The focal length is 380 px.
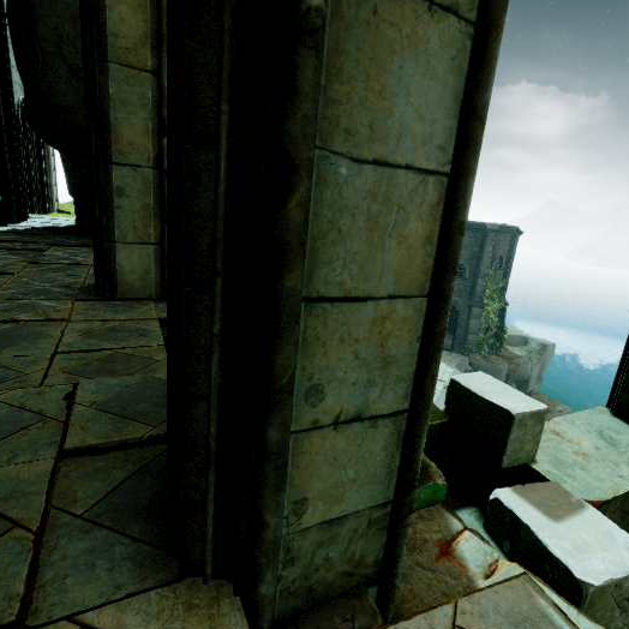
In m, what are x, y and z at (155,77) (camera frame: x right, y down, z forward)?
(-1.71, -2.58, 4.32)

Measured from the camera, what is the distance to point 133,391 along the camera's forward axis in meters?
2.40

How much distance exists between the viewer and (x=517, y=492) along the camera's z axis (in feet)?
7.39

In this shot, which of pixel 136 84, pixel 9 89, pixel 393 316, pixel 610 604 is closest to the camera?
pixel 393 316

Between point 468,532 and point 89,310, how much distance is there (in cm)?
406

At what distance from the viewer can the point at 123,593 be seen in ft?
4.07

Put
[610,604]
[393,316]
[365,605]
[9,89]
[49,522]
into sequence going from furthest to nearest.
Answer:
[9,89], [610,604], [49,522], [365,605], [393,316]

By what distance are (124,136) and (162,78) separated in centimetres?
76

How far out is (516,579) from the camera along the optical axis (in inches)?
55.1

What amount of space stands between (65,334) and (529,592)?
148 inches

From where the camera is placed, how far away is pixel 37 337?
339cm

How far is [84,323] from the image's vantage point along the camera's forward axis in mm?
3835

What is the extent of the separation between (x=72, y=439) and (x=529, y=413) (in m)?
2.60

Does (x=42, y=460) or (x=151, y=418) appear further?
(x=151, y=418)

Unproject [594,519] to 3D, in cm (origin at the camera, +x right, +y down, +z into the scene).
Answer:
(159, 116, 206)

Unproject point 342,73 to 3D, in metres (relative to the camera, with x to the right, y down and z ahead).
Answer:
(0.07, -0.55, 0.88)

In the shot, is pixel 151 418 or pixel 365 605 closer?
pixel 365 605

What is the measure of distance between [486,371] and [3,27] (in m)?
28.4

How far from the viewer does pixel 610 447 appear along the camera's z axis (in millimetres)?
3033

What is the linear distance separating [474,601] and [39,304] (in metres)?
4.59

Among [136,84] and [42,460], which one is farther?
[136,84]

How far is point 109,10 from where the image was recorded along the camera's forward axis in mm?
3982

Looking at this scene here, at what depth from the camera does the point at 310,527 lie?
1228mm
